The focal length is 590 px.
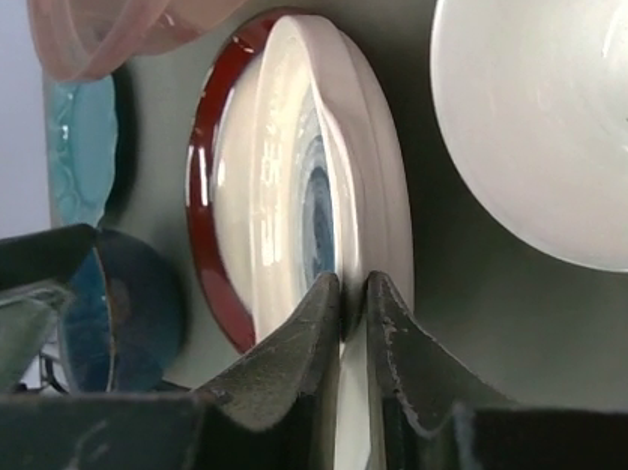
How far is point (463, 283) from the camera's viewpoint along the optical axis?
9.82 inches

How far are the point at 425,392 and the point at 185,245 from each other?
40.2cm

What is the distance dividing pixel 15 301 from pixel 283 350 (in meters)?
0.223

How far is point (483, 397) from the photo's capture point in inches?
3.01

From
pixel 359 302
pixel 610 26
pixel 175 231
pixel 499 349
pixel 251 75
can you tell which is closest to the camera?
pixel 359 302

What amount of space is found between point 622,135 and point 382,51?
0.432 ft

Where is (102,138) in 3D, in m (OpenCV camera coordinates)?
(-0.203, -0.093, 0.583)

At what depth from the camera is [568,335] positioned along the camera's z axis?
0.211 m

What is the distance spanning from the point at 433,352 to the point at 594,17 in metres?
0.145

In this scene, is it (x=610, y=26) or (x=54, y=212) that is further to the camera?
(x=54, y=212)

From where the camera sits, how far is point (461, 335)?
25.2 cm

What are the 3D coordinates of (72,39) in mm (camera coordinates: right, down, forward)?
(-141, -115, 352)

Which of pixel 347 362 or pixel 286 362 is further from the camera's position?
pixel 347 362

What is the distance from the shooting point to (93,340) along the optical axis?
518 mm

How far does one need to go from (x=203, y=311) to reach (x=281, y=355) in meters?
0.361

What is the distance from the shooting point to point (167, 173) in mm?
484

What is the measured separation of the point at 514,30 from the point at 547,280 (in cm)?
9.4

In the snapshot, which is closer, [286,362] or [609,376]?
[286,362]

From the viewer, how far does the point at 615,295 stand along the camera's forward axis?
0.196 metres

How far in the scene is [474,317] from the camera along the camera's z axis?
246mm

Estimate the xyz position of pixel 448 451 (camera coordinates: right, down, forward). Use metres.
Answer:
(0.010, 0.015, 0.042)

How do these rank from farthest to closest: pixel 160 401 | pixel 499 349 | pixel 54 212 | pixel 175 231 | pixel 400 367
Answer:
pixel 54 212, pixel 175 231, pixel 499 349, pixel 400 367, pixel 160 401

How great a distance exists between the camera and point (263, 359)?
3.65 inches
